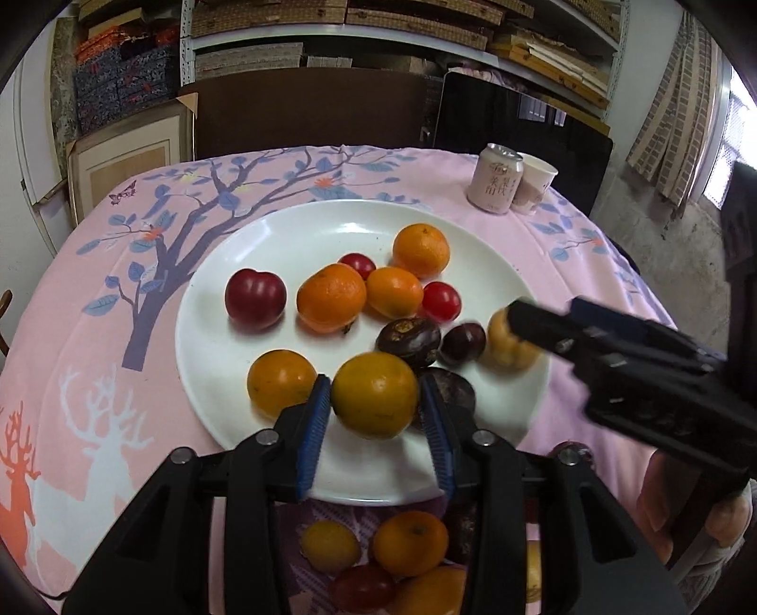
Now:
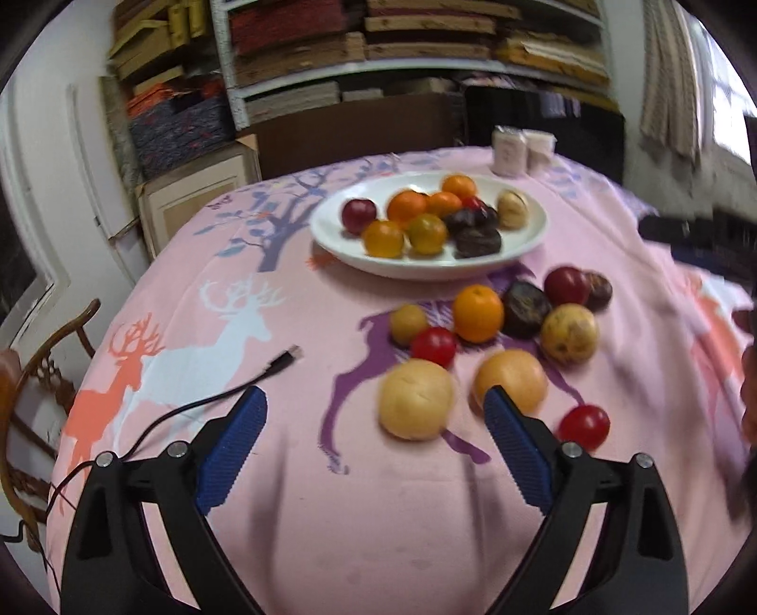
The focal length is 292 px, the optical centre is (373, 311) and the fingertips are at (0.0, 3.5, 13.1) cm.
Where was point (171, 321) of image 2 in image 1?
[38, 431]
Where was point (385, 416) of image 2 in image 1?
out of view
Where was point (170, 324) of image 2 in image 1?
[38, 434]
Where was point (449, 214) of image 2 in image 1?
[402, 328]
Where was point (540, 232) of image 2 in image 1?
[537, 403]
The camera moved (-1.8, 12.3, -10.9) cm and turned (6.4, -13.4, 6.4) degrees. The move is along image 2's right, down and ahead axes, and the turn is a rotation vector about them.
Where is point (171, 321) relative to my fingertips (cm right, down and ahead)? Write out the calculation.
In image 1: (38, 431)
Lens distortion: too large to triangulate
Depth by eye ≈ 24.1 cm
Right of the camera ≈ -20.3 cm
Down from the camera ≈ 1.0 cm
Offset = (right, down, depth) - fingertips = (-20.3, 1.0, 24.1) - (0.0, 3.5, 13.1) = (-20.3, -2.5, 11.0) cm
If I closed now, would that point be between the fingertips? no
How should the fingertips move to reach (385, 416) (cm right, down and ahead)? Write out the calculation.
In image 1: out of view, so can't triangulate
Depth by eye ≈ 14.2 cm
Right of the camera ≈ 0.6 cm
Down from the camera ≈ 5.3 cm
Offset = (right, down, depth) - fingertips = (0.6, 5.3, 14.2) - (0.0, 3.5, 13.1) = (0.6, 1.8, 1.1) cm
If I closed now, would that point be between the fingertips? no
